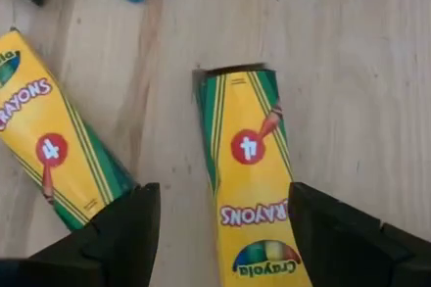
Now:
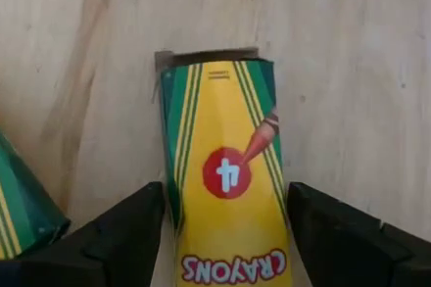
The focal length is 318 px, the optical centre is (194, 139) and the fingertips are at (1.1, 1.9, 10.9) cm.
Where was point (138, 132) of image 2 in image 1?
[183, 124]
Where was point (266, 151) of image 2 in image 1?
[275, 131]
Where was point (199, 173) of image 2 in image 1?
[228, 148]
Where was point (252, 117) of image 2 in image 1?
[263, 108]
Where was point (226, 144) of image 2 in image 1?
[246, 127]
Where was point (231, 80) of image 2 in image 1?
[247, 84]
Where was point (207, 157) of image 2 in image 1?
[233, 136]
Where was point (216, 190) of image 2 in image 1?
[241, 159]
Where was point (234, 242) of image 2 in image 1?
[256, 194]
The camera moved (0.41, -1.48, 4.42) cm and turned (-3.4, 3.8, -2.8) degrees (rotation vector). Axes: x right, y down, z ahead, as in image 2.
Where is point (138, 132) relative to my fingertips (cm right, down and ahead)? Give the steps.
In image 1: (183, 124)
Lens distortion: small
Without the rotation = (183, 124) rotated by (3.4, -3.8, 2.8) degrees = (163, 104)
Parallax in y = 104 - 132 = -28 px
Pixels from centre = 104 - 139 = -35 px
Depth = (focal length * move down - pixels from centre * move ahead) / parallax = (318 * (-1.48) - (-35) * 4.42) / (-28) = (-470.64 - (-154.7)) / (-28) = -315.94 / (-28) = 11.3 cm
Right of the camera = (x - centre x) * depth / focal length = (138 - 194) * 11.3 / 318 = -2.0 cm
Down from the camera = (y - centre y) * depth / focal length = (132 - 139) * 11.3 / 318 = -0.2 cm
Offset = (right, down, depth) - fingertips = (-2.0, -0.2, 11.3) - (1.1, 1.9, 10.9) = (-3.1, -2.1, 0.4) cm
Between the fingers? no
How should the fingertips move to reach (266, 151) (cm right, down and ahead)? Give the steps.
In image 1: (275, 131)
Lens distortion: small
Without the rotation = (275, 131) rotated by (3.4, -3.8, 2.8) degrees = (254, 116)
Parallax in y = 116 - 151 = -35 px
Pixels from centre = 116 - 139 = -23 px
Depth = (focal length * move down - pixels from centre * move ahead) / parallax = (318 * (-1.48) - (-23) * 4.42) / (-35) = (-470.64 - (-101.66)) / (-35) = -368.98 / (-35) = 10.5 cm
Right of the camera = (x - centre x) * depth / focal length = (266 - 194) * 10.5 / 318 = 2.4 cm
Down from the camera = (y - centre y) * depth / focal length = (151 - 139) * 10.5 / 318 = 0.4 cm
Offset = (right, down, depth) - fingertips = (2.4, 0.4, 10.5) - (1.1, 1.9, 10.9) = (1.3, -1.5, -0.4) cm
Between the fingers? maybe
